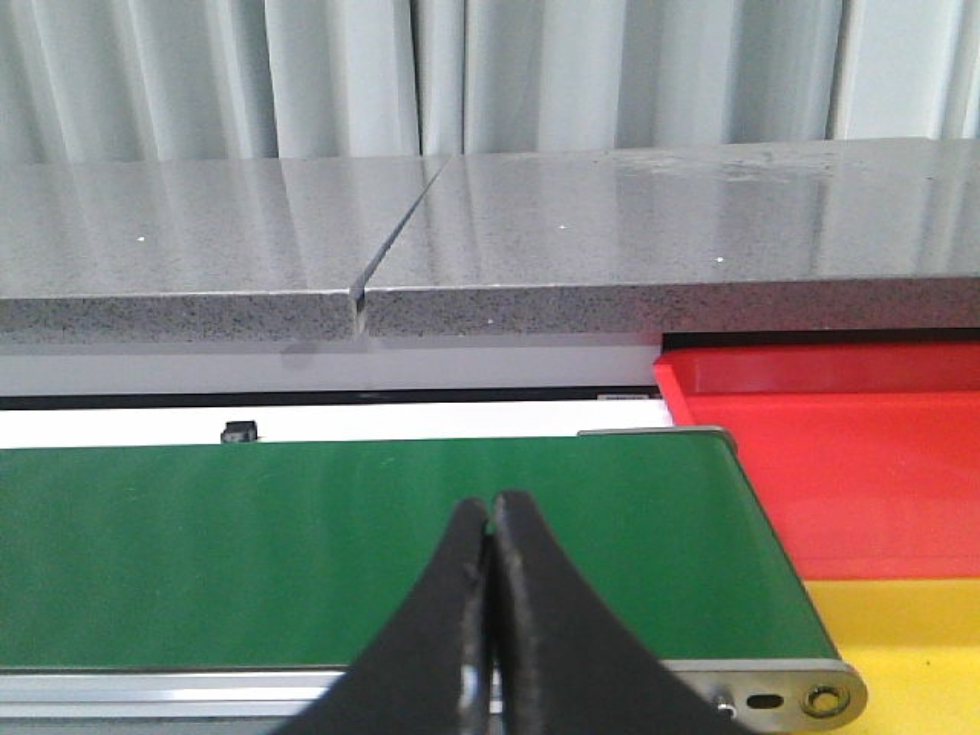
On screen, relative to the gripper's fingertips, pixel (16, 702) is lower.
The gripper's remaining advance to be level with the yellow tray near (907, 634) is 17.5 centimetres.
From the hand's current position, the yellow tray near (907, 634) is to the right.
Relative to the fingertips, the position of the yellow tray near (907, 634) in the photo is lower.
